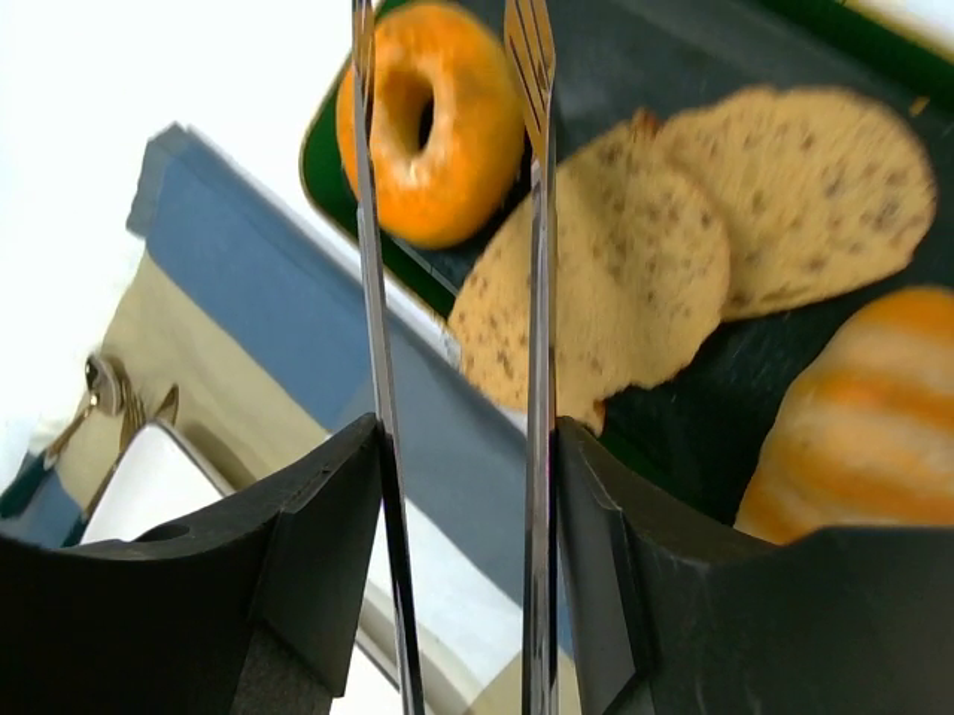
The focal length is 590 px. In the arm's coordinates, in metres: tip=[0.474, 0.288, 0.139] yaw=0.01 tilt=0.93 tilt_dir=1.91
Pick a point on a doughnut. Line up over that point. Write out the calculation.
Doughnut: at (441, 182)
Spot straight below the gripper: (555, 404)
Gap right in the image ≈ -0.048 m
Gap up in the image ≈ 0.087 m
Image right, in the arm's axes = (cos(yaw), sin(yaw)) = (cos(0.01), sin(0.01)) = (1.000, 0.010)
Image up, in the arm's axes = (-sin(yaw), cos(yaw)) = (-0.010, 1.000)
Move = gap right * image right + gap up * image up = -0.048 * (1.000, 0.010) + 0.087 * (-0.010, 1.000) = (-0.049, 0.087) m
New position = tip + move = (0.474, 0.288) + (-0.049, 0.087) = (0.425, 0.375) m
Distance to move = sqrt((-0.049)^2 + 0.087^2) = 0.100 m
Lined up before moving (within 0.02 m)? 0.100 >= 0.02, so no
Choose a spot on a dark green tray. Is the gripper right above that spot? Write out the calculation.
Dark green tray: at (671, 55)
Spot straight below the gripper: (555, 404)
Gap right in the image ≈ 0.038 m
Gap up in the image ≈ 0.136 m
Image right, in the arm's axes = (cos(yaw), sin(yaw)) = (cos(0.01), sin(0.01)) = (1.000, 0.010)
Image up, in the arm's axes = (-sin(yaw), cos(yaw)) = (-0.010, 1.000)
Move = gap right * image right + gap up * image up = 0.038 * (1.000, 0.010) + 0.136 * (-0.010, 1.000) = (0.037, 0.136) m
New position = tip + move = (0.474, 0.288) + (0.037, 0.136) = (0.511, 0.424) m
Distance to move = sqrt(0.037^2 + 0.136^2) = 0.141 m
Lined up (within 0.02 m)? 0.141 >= 0.02, so no
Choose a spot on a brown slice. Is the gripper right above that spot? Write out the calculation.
Brown slice: at (820, 179)
Spot straight below the gripper: (555, 404)
Gap right in the image ≈ 0.088 m
Gap up in the image ≈ 0.077 m
Image right, in the arm's axes = (cos(yaw), sin(yaw)) = (cos(0.01), sin(0.01)) = (1.000, 0.010)
Image up, in the arm's axes = (-sin(yaw), cos(yaw)) = (-0.010, 1.000)
Move = gap right * image right + gap up * image up = 0.088 * (1.000, 0.010) + 0.077 * (-0.010, 1.000) = (0.087, 0.078) m
New position = tip + move = (0.474, 0.288) + (0.087, 0.078) = (0.561, 0.366) m
Distance to move = sqrt(0.087^2 + 0.078^2) = 0.117 m
Lined up (within 0.02 m)? 0.117 >= 0.02, so no
